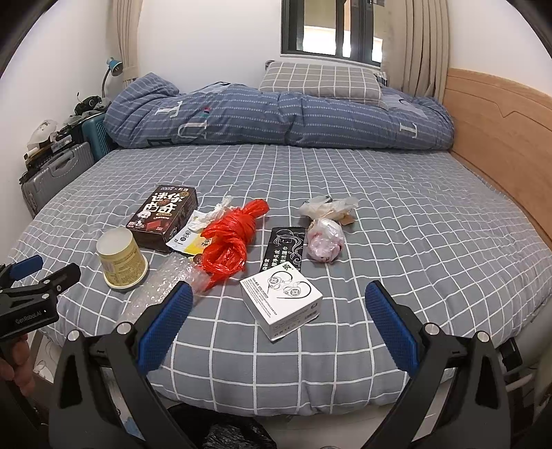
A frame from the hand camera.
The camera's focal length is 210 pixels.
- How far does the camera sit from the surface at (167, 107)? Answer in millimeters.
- 781 mm
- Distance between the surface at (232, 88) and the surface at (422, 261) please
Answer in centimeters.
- 93.3 cm
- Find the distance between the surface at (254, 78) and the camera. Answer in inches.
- 41.6 in
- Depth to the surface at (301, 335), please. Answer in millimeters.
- 220 mm
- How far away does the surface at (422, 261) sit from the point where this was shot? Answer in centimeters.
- 32.3 cm
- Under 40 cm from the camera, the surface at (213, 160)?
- no
